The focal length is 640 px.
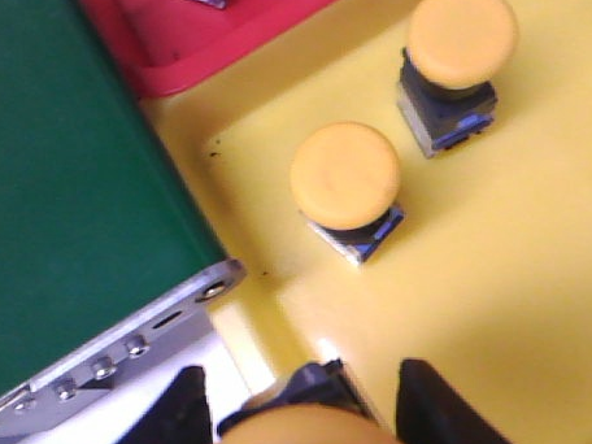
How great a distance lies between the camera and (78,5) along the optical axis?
0.858ft

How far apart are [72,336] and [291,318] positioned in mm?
96

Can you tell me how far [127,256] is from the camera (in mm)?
228

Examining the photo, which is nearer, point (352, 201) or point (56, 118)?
point (352, 201)

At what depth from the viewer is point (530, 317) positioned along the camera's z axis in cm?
27.1

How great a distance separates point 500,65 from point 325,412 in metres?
0.166

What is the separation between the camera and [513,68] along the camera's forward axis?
299mm

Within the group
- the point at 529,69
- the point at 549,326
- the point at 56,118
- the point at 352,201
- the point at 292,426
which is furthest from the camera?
the point at 529,69

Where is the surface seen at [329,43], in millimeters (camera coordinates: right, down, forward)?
(15, -83, 299)

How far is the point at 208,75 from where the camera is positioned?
282mm

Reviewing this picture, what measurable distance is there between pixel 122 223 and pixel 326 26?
0.132 m

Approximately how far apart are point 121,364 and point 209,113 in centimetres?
11.8

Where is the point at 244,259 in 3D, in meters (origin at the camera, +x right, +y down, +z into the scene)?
(-0.023, 0.017, 0.285)

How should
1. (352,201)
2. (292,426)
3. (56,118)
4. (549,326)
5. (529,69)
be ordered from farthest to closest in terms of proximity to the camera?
(529,69) > (549,326) > (56,118) > (352,201) > (292,426)

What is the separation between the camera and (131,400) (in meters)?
0.285

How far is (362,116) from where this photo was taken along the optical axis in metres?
0.302

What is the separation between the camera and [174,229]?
22.8cm

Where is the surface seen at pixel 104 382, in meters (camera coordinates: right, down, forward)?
(-0.081, 0.068, 0.272)

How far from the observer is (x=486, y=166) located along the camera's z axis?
28.9cm

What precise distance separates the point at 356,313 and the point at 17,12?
0.607 ft

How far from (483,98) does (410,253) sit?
0.239 feet

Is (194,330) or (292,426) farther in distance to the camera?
(194,330)

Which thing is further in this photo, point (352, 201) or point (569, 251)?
point (569, 251)
